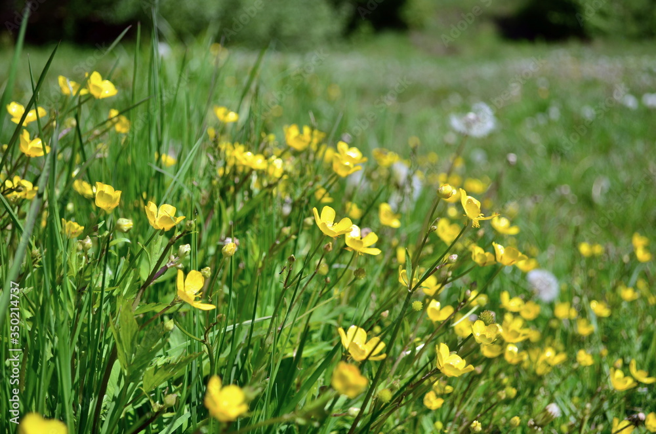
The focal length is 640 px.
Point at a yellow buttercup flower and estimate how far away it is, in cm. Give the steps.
Position in the image: (224, 400)
Edges: (207, 382), (239, 415)
Span in pixels = sqrt((239 - 207)**2 + (415 - 382)**2) = 46 px
Real span ~ 2.4 cm
Distance = focal length * real span / span in pixels = 640 * 2.4 / 46 = 33.4 cm
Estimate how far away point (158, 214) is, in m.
0.46
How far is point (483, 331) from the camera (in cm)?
46.6
